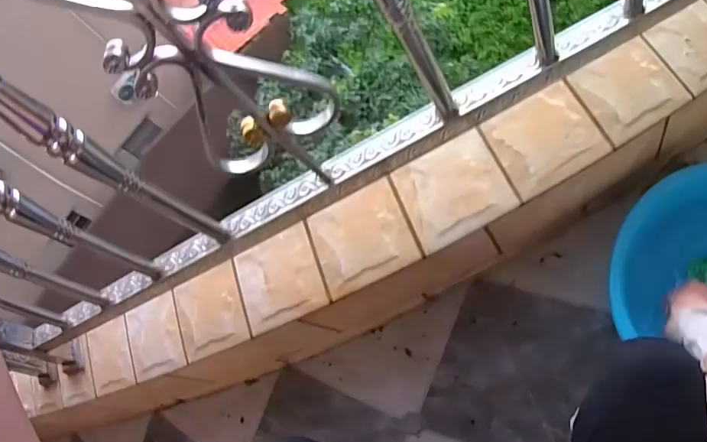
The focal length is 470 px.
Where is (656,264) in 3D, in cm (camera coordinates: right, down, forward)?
(43.9, 8.2, 58.7)

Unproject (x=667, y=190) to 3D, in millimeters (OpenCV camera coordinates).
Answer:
(447, -27, 567)

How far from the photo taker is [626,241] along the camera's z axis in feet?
1.942

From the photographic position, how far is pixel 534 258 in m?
0.748

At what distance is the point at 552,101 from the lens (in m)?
0.615

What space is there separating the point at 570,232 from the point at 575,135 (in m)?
0.205

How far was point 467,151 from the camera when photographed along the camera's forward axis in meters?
0.653

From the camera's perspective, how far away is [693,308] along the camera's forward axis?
497 millimetres

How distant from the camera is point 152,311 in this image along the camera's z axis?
32.01 inches

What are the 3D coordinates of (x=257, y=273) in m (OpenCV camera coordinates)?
(-0.154, 0.087, 0.741)

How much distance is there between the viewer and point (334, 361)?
2.810 feet

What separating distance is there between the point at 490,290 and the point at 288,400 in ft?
1.409

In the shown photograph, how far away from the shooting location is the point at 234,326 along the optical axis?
73.3 cm

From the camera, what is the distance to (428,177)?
66.6 centimetres
